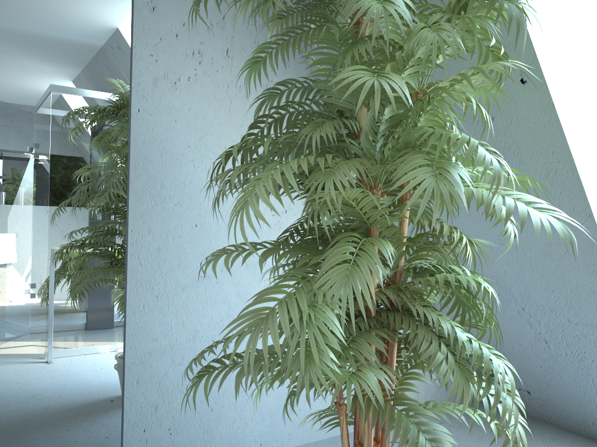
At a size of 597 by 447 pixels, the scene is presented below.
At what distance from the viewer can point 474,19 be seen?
1.19 meters

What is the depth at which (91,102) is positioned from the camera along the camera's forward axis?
2.01 meters

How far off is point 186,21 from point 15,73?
714mm

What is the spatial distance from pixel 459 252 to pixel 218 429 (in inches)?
57.9

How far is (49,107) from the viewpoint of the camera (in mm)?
1929

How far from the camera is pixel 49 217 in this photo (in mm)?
1936

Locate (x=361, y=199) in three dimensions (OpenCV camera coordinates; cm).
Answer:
(15, -6, 124)

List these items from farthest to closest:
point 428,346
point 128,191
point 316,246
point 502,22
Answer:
point 128,191 → point 502,22 → point 316,246 → point 428,346

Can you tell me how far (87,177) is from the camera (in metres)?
2.01

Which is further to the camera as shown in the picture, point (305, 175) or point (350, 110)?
point (350, 110)

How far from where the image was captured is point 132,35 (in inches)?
82.2

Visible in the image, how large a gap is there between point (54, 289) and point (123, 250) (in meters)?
0.29

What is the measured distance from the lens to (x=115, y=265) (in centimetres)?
207

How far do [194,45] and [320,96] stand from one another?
2.80ft

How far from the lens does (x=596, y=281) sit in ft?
6.79

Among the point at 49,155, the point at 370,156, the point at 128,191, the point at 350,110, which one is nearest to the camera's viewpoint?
the point at 370,156

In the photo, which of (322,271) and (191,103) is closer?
(322,271)

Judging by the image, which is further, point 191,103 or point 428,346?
point 191,103

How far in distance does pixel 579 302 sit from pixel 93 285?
6.60ft

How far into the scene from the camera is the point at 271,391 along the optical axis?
96.8 inches

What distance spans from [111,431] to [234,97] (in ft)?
4.92

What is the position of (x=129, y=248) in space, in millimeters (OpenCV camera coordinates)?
(-682, 102, 2082)

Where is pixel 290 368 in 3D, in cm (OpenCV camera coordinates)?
(-2, 29, 103)
